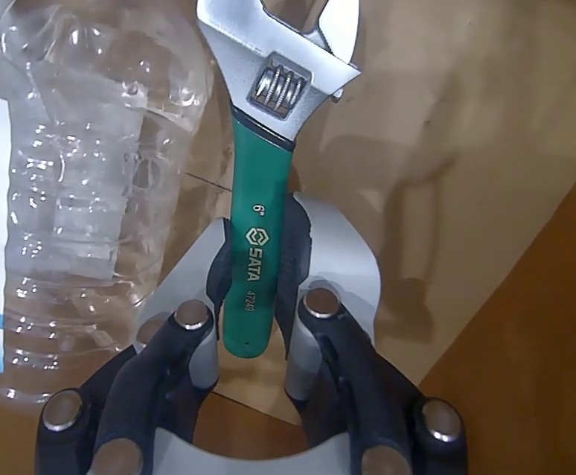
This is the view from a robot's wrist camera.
point (478, 234) vs the wrench at (260, 179) closest:
the wrench at (260, 179)
lens-to-point (483, 47) distance:
10.5 cm
sensor-to-point (17, 471) distance:
12.4 cm
